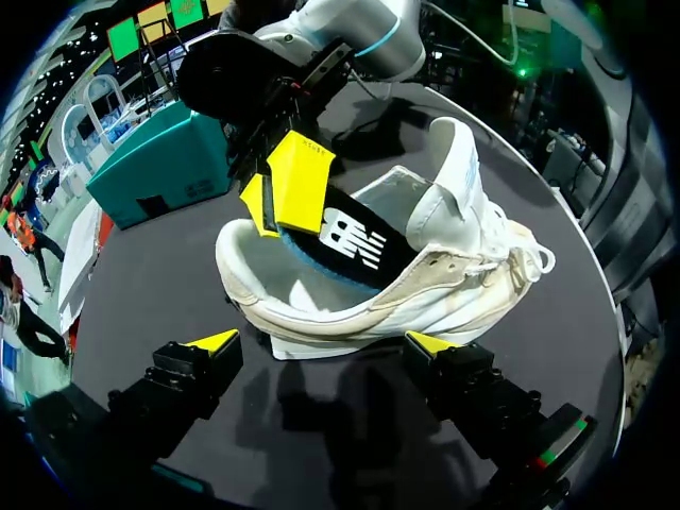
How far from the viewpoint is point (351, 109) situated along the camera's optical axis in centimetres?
48.7

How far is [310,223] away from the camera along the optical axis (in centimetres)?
9.0

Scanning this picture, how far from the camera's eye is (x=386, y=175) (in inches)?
4.97

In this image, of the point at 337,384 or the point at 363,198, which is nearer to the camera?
the point at 363,198

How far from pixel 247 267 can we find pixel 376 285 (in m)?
0.068

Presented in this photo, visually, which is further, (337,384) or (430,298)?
(337,384)

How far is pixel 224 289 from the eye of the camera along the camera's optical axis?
227 mm

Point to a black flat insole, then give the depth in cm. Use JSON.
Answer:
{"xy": [356, 244], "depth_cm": 11.1}

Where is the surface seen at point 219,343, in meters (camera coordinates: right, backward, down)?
(-0.049, -0.082, 0.038)

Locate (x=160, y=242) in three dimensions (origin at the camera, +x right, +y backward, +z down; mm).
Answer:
(-275, -282, -19)

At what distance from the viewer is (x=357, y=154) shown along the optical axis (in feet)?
1.151

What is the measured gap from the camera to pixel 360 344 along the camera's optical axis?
169mm

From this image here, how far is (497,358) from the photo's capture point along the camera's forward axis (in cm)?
15.5

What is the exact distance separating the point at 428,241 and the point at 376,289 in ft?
0.116

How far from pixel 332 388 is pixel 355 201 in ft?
0.486

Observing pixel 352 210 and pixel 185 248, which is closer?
pixel 352 210

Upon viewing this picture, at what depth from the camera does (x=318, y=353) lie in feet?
0.563

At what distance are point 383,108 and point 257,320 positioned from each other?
0.577m
